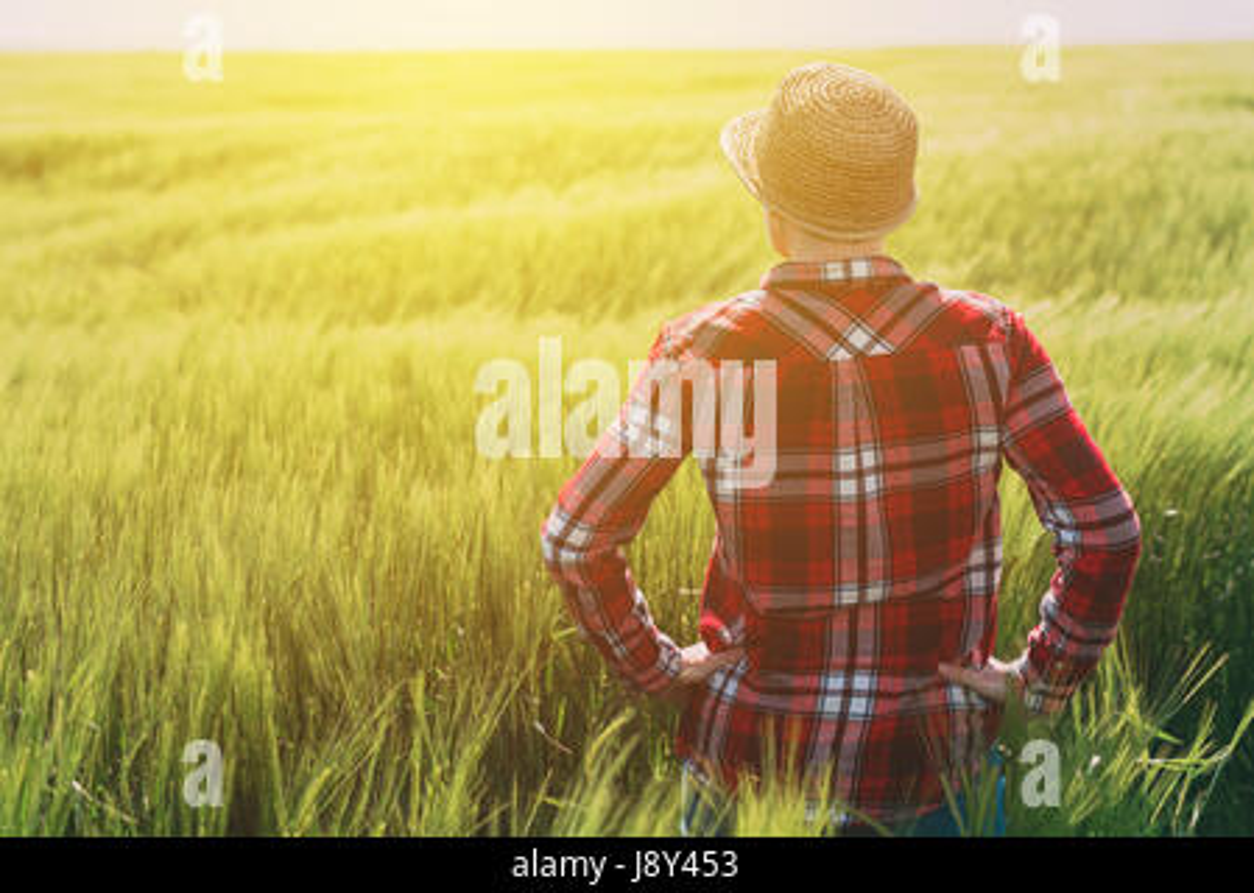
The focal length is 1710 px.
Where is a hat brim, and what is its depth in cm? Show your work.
Pixel: (752, 179)
Edge pixels: (719, 138), (883, 235)
Size in pixels = √((883 - 719)² + (235 - 138)²) = 191 px
Actual size ≈ 24.0 cm
Distance from the camera = focal length × actual size / size in pixels = 1710 × 24.0 / 191 = 214.9 cm
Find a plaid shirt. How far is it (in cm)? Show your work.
Pixel: (856, 531)
Edge pixels: (677, 749), (1023, 325)
Size in pixels = √((1023 - 677)² + (749 - 325)²) = 547 px
Actual size ≈ 66.5 cm
Distance from the camera = focal length × actual size / size in pixels = 1710 × 66.5 / 547 = 207.9 cm
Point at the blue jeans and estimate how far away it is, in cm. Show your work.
Pixel: (928, 824)
Edge pixels: (682, 810), (1004, 813)
Size in pixels = √((1004 - 682)² + (813 - 810)²) = 322 px
Actual size ≈ 40.4 cm
Distance from the camera = focal length × actual size / size in pixels = 1710 × 40.4 / 322 = 214.5 cm
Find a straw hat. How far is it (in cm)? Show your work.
Pixel: (830, 152)
Edge pixels: (735, 118), (914, 188)
Size in pixels = √((914 - 735)² + (188 - 118)²) = 192 px
Actual size ≈ 22.6 cm
Distance from the camera = focal length × actual size / size in pixels = 1710 × 22.6 / 192 = 201.3 cm
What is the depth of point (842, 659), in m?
2.106
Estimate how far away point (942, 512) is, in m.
2.070
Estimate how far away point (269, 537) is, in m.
2.600
